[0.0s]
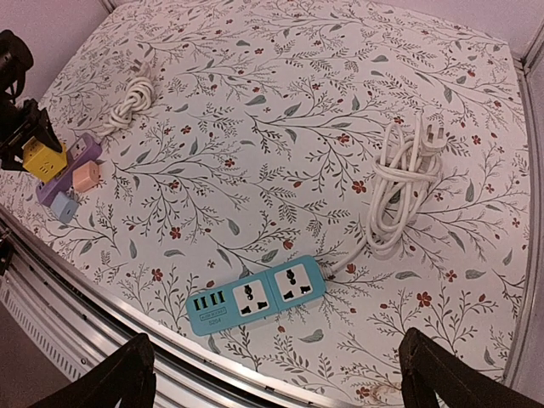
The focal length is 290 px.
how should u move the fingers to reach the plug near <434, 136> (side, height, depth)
right: 199 mm; up: 30 mm; forward: 256 mm
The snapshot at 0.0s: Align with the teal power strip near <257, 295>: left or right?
left
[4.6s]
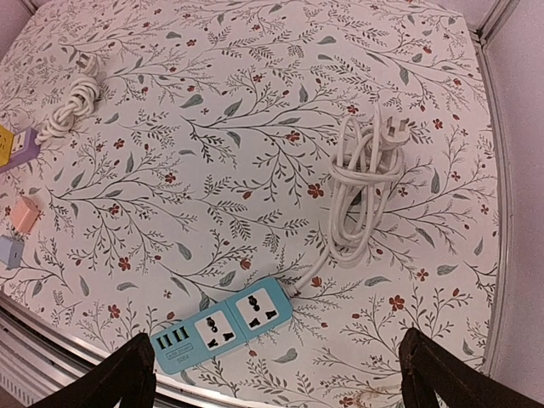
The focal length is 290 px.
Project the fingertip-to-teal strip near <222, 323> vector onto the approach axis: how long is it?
about 135 mm
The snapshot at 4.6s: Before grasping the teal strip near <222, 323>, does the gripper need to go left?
yes
